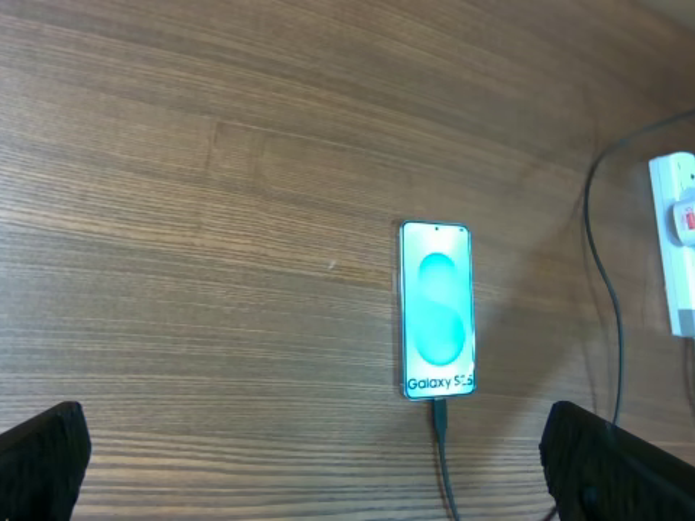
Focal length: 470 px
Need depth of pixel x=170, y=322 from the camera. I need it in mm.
311
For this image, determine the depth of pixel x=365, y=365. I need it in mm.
371
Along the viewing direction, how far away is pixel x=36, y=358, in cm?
27.5
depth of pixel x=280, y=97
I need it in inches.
14.5
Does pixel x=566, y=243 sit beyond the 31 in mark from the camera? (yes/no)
No.
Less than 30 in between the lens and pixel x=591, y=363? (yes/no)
Yes.
